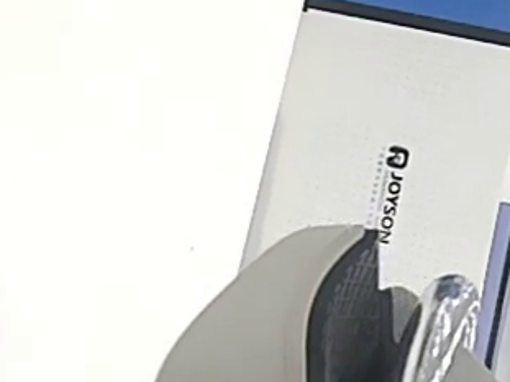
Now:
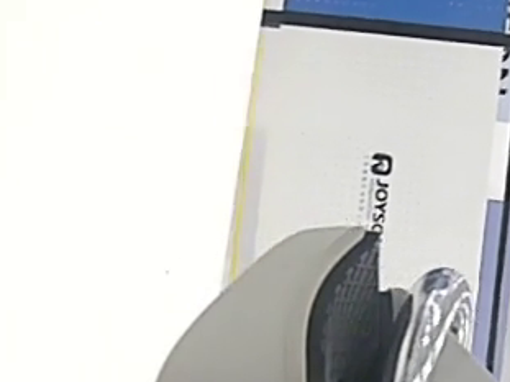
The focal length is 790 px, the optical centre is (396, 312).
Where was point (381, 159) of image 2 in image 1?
[397, 152]
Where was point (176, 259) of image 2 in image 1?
[201, 237]
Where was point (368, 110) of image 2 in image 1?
[389, 103]
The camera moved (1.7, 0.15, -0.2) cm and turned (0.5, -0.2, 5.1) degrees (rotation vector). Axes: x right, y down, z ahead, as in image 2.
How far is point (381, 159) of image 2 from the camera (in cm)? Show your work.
Match in image 1: (397, 152)
Lens distortion: small
With the camera's turn undone = (397, 152) rotated by (-0.5, 0.2, -5.1) degrees = (386, 160)
Shift in x = 386 - 381 = 5 px, too small to triangulate
Depth ≈ 306.4 cm
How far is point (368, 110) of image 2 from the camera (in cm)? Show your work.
Match in image 1: (389, 103)
Lens distortion: small
With the camera's turn undone = (389, 103) rotated by (-0.5, 0.2, -5.1) degrees = (374, 112)
Shift in x = 374 - 368 = 6 px, too small to triangulate
Depth ≈ 305.0 cm
